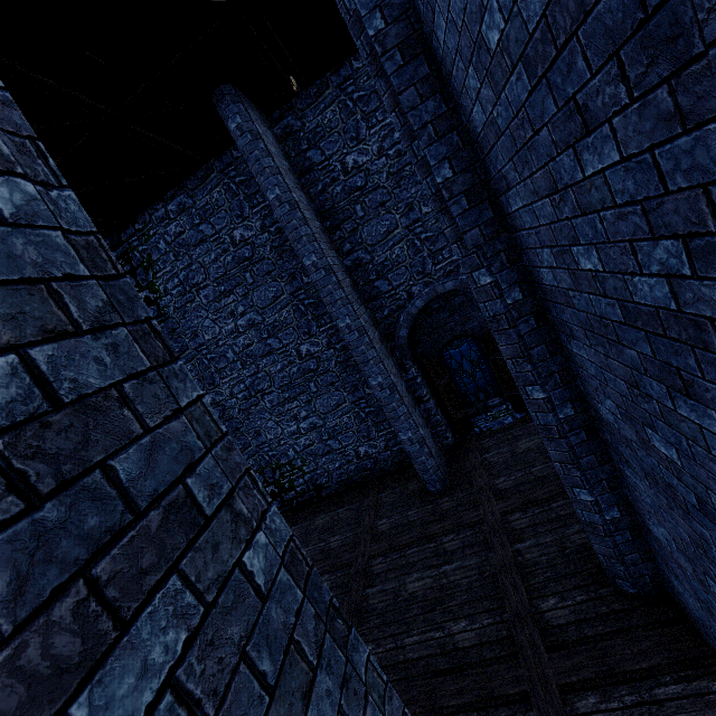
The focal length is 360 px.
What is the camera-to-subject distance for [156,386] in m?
1.31

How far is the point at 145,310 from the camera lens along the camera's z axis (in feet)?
4.73

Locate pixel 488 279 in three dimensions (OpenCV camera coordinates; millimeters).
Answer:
(1424, -862, 3912)

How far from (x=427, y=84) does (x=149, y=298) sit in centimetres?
977

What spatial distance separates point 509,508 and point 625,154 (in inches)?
276

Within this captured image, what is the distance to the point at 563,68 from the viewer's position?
5.50 ft

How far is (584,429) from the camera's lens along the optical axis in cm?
417

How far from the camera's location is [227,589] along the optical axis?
1201 mm

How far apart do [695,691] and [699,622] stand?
2.12 ft

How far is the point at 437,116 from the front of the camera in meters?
3.55

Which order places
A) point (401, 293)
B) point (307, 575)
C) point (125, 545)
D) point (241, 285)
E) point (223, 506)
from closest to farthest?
point (125, 545)
point (223, 506)
point (307, 575)
point (401, 293)
point (241, 285)

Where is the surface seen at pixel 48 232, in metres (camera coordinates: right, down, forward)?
(-1.03, -0.42, 1.19)

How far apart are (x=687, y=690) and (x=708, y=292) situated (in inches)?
188

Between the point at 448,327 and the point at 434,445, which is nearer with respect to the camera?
the point at 434,445

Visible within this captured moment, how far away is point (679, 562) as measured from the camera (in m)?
3.52

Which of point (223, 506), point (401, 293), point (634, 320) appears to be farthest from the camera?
point (401, 293)

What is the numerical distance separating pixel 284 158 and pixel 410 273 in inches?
158

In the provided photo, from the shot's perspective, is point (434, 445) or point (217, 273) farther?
point (217, 273)

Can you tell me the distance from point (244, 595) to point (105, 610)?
0.49m

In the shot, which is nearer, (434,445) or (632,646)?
(632,646)

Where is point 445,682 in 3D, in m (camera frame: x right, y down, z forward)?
(1.19, 4.40, 4.85)

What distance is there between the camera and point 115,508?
3.27ft

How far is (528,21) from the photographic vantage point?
1760 mm
